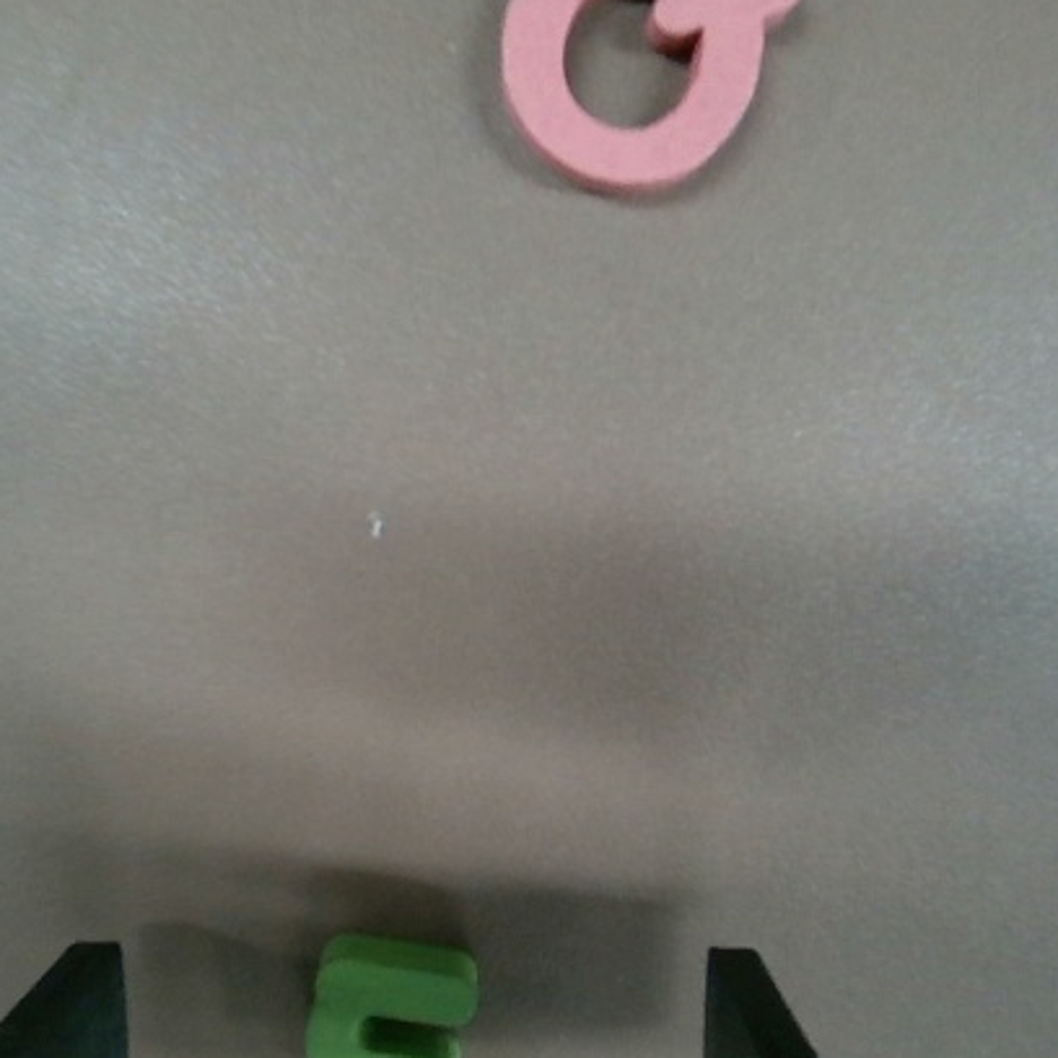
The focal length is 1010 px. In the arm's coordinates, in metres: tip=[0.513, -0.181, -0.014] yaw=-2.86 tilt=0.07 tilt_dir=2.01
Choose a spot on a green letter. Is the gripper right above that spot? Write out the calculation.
Green letter: pixel (395, 1017)
Where the gripper would land: (414, 1005)
Error right in the image: about -0.002 m
Error up in the image: about 0.006 m
Image right, in the arm's axes = (cos(yaw), sin(yaw)) = (cos(-2.86), sin(-2.86)) = (-0.961, -0.278)
Image up, in the arm's axes = (-sin(yaw), cos(yaw)) = (0.278, -0.961)
Move = error right * image right + error up * image up = -0.002 * (-0.961, -0.278) + 0.006 * (0.278, -0.961) = (0.004, -0.005) m
Target = tip + move = (0.513, -0.181) + (0.004, -0.005) = (0.517, -0.186) m
Distance to move = sqrt(0.004^2 + (-0.005)^2) = 0.006 m
Lined up (within 0.02 m)? 0.006 < 0.02, so yes
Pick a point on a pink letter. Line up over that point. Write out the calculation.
Pink letter: pixel (639, 84)
Where the gripper would land: (414, 1005)
Error right in the image: about 0.035 m
Error up in the image: about 0.138 m
Image right, in the arm's axes = (cos(yaw), sin(yaw)) = (cos(-2.86), sin(-2.86)) = (-0.961, -0.278)
Image up, in the arm's axes = (-sin(yaw), cos(yaw)) = (0.278, -0.961)
Move = error right * image right + error up * image up = 0.035 * (-0.961, -0.278) + 0.138 * (0.278, -0.961) = (0.005, -0.142) m
Target = tip + move = (0.513, -0.181) + (0.005, -0.142) = (0.518, -0.323) m
Distance to move = sqrt(0.005^2 + (-0.142)^2) = 0.142 m
Lined up before the move (within 0.02 m)? 0.142 >= 0.02, so no
